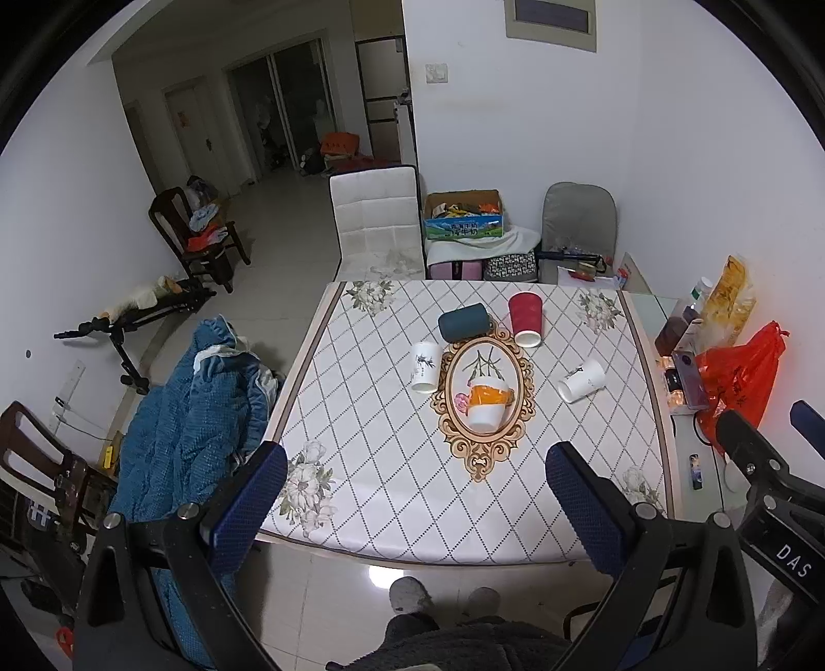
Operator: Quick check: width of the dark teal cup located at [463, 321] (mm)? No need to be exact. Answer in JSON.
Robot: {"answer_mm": 74}
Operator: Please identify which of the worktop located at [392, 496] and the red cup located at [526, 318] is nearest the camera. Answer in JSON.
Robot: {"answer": "worktop"}
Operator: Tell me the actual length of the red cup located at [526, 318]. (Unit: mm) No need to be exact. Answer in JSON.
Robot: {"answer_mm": 131}
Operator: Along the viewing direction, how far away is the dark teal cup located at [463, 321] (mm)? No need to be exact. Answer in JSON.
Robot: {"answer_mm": 686}
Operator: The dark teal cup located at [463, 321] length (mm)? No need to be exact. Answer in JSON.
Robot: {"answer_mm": 118}
